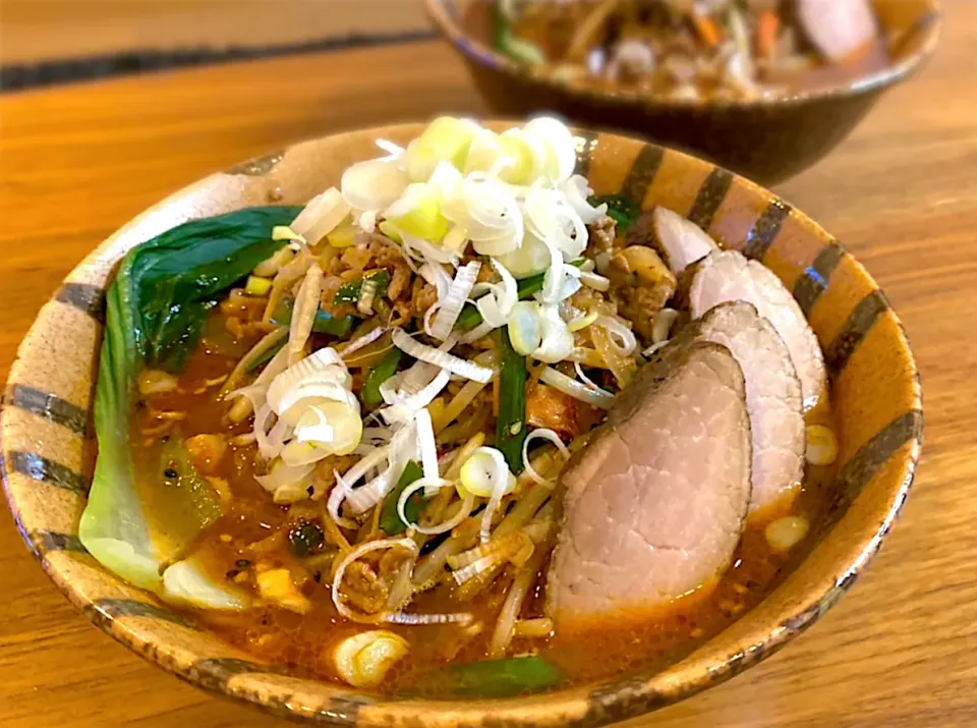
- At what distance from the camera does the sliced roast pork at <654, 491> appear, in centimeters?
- 28.0 centimeters
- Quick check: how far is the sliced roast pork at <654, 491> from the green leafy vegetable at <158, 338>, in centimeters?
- 13.3 centimeters
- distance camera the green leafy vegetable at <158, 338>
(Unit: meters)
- 0.335 meters
